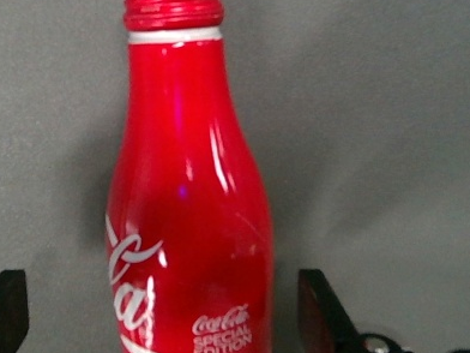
Horizontally, the bottle near (187,227) is offset from the gripper to the right.
The bottle near (187,227) sits 5 inches from the camera.
